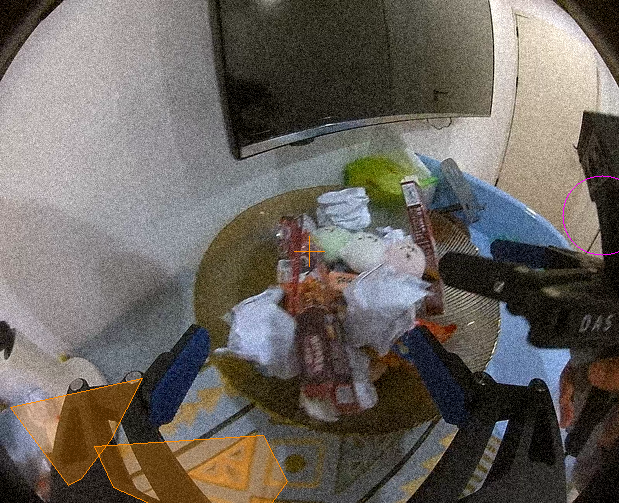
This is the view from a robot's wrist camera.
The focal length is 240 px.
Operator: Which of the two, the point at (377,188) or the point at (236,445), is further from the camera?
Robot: It's the point at (377,188).
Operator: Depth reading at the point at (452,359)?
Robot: Depth: 7.1 cm.
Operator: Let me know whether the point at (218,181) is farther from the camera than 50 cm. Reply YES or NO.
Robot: NO
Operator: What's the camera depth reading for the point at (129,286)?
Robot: I'd say 23.5 cm.
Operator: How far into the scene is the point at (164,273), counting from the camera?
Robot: Depth: 26.2 cm.
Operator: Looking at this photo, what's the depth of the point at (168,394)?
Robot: The camera is 6.1 cm from the point at (168,394).
